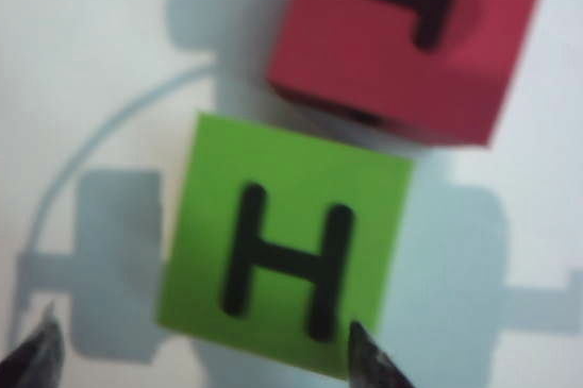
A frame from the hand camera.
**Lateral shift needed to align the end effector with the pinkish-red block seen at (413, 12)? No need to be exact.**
right 0.04 m

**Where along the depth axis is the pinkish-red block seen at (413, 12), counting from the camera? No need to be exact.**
0.11 m

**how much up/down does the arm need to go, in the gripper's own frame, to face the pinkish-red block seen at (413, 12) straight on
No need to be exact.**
up 0.05 m

